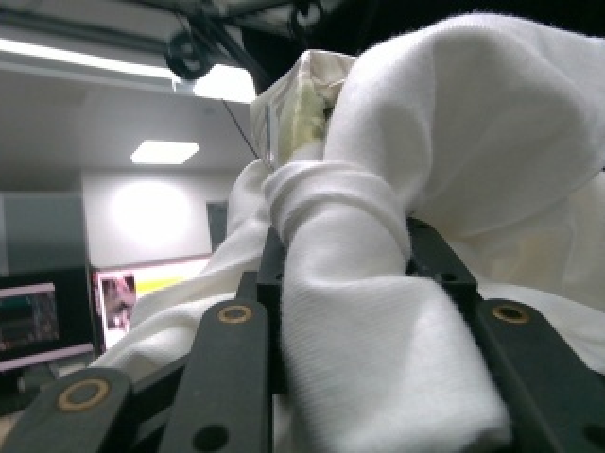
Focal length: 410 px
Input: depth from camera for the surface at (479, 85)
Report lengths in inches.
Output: The camera is 4.0 in from the surface at (479, 85).
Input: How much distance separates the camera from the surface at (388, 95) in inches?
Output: 3.8 in from the camera.
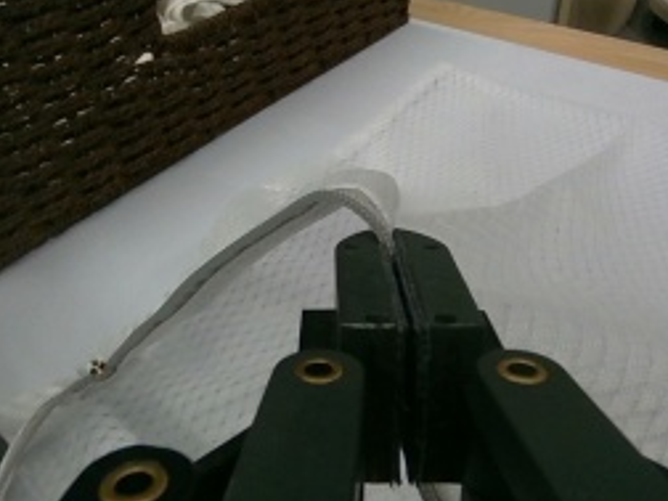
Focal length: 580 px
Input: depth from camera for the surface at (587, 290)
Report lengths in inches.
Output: The camera is 9.6 in from the surface at (587, 290).
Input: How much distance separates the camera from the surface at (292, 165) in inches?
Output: 13.0 in from the camera.
